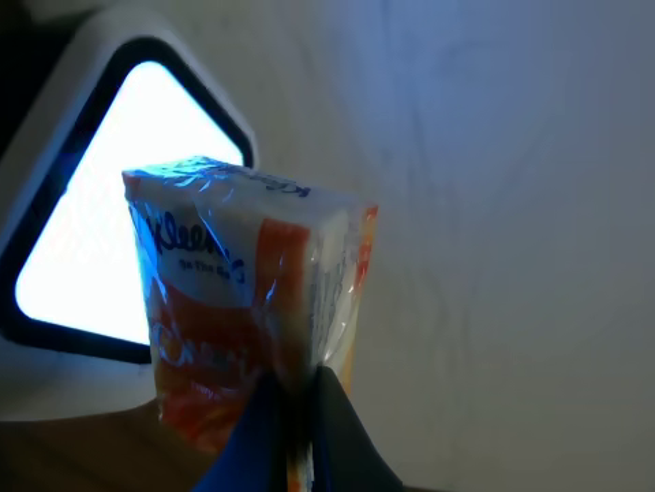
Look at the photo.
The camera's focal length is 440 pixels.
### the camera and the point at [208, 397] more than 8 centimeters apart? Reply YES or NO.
YES

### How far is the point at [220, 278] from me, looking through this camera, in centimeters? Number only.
9.0

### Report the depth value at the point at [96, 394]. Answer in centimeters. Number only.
12.7

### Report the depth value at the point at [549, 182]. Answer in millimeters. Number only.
202

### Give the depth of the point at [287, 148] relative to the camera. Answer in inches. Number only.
8.1

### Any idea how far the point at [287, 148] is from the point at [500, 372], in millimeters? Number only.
266

